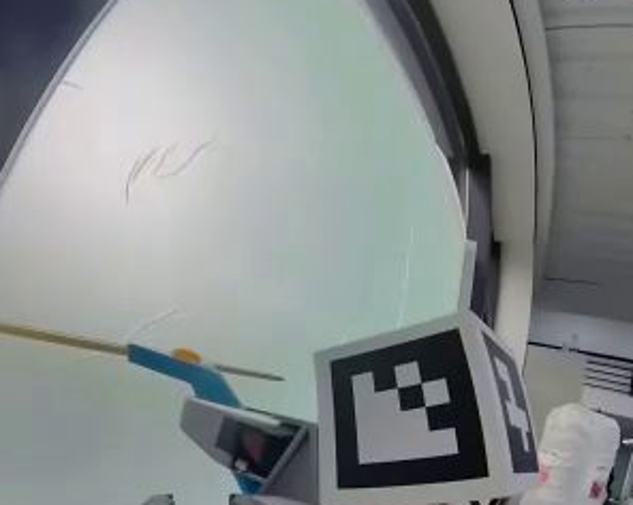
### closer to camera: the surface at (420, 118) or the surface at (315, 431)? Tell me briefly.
The surface at (315, 431).

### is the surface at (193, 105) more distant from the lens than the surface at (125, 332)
yes

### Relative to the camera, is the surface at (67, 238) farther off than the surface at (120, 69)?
no

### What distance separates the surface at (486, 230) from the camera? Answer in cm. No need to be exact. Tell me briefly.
Its depth is about 173 cm.

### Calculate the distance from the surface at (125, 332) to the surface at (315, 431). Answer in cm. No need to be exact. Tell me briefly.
About 20 cm.

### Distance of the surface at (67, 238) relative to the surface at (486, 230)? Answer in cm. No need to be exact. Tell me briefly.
186 cm or so.

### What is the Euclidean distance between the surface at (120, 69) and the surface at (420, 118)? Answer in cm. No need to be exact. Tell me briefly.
97 cm

